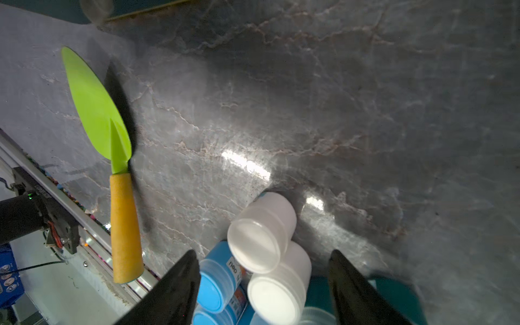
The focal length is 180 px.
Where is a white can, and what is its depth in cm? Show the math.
Position in the image: (260, 231)
Edge pixels: (238, 261), (291, 205)
Apparent size = sqrt((291 - 238)**2 + (261 - 205)**2) = 77 px
Physical size ~ 4.5 cm
Depth = focal length * physical size / apparent size = 180 * 4.5 / 77 = 10.5 cm
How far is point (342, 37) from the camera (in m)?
0.088
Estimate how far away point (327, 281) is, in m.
0.123
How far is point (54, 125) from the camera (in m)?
0.245
